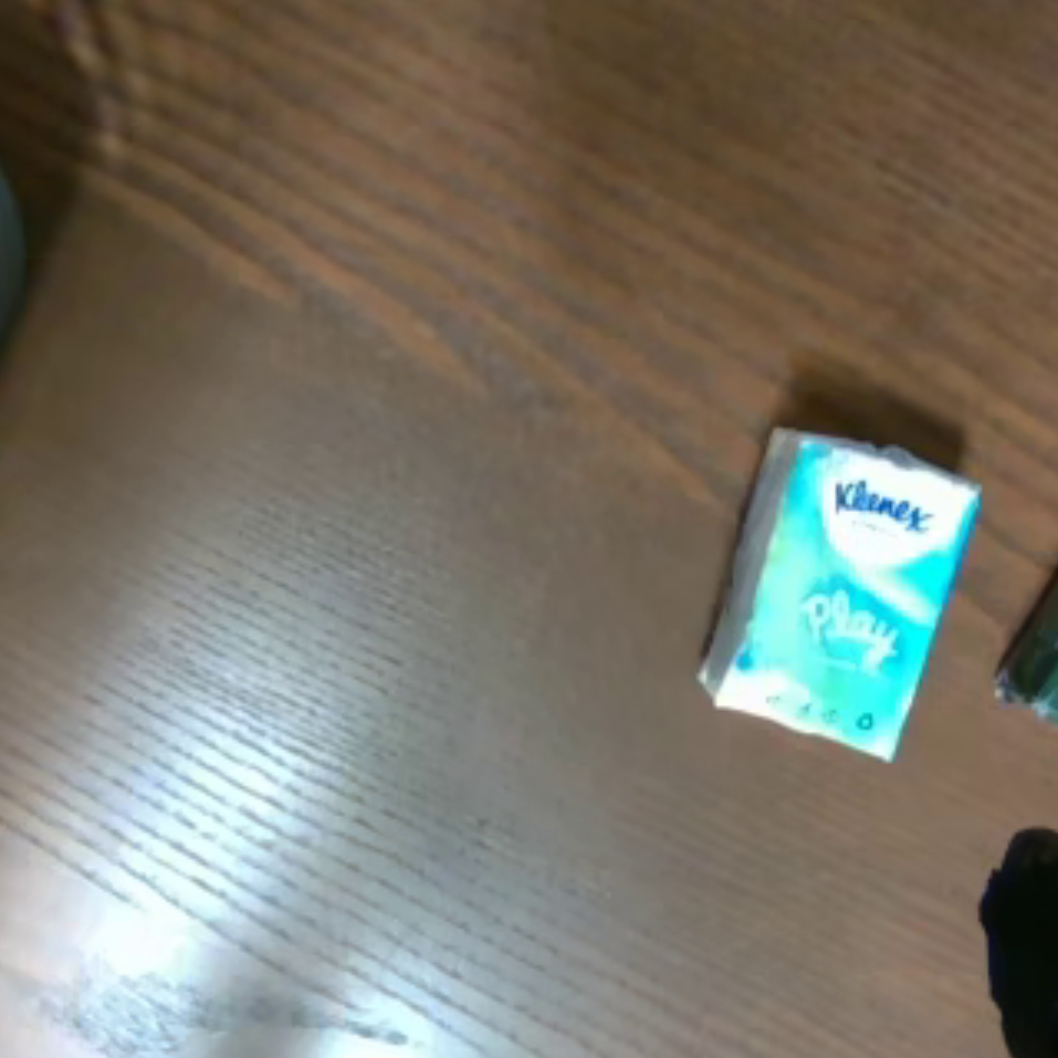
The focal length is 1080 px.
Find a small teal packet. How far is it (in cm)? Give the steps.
Location: (860, 515)
Edge pixels: (792, 725), (883, 448)
Apparent span = √((883 − 792)² + (725 − 448)²) = 292 px
Physical span ≈ 7.5 cm
Distance from the camera = focal length × physical span ÷ apparent span = 1080 × 7.5 ÷ 292 = 27.7 cm
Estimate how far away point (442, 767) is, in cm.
31.5
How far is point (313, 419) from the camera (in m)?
0.308
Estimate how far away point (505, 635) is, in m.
0.311
